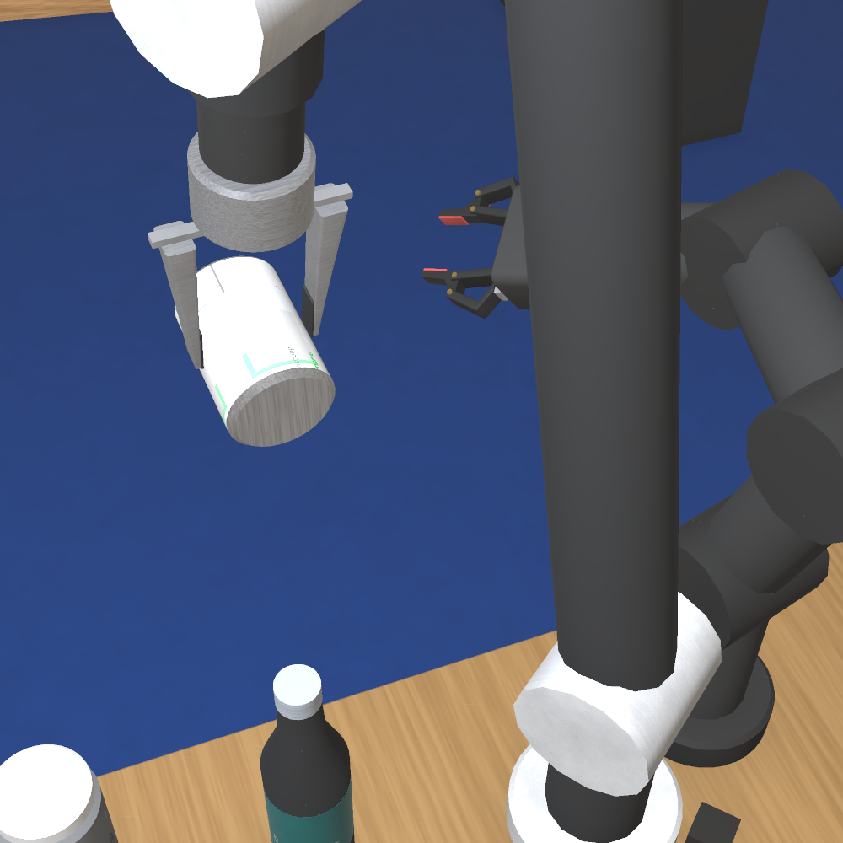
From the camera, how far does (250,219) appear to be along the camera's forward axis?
2.560 ft

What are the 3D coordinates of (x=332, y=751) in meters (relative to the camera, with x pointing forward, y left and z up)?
(0.921, 0.058, -0.216)

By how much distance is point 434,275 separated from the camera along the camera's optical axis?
1148 mm

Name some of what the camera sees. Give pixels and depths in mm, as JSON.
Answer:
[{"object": "can", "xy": [258, 354], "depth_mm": 878}]

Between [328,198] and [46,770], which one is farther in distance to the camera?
[46,770]

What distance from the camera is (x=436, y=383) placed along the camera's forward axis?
240.0cm

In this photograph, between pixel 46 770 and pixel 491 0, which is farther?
pixel 491 0

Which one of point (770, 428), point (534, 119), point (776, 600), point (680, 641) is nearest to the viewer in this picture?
point (534, 119)

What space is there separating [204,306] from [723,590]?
39.0 centimetres

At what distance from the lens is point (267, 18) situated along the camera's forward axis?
63.8 cm

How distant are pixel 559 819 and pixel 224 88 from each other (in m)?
0.596

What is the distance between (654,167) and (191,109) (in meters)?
2.444

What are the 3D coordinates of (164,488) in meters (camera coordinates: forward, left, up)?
(2.237, 0.408, -0.106)

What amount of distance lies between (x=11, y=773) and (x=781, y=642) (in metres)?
0.624

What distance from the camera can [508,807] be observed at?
1.043m

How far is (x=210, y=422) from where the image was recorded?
2334 mm

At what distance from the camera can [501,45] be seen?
3108 mm

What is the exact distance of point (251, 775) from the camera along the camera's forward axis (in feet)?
3.569
